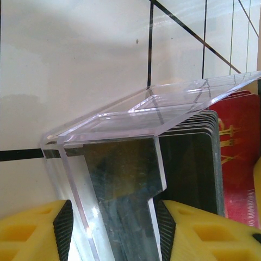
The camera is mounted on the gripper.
The distance from the fingertips to the red card at column 238, row 141 is 7.0 cm.
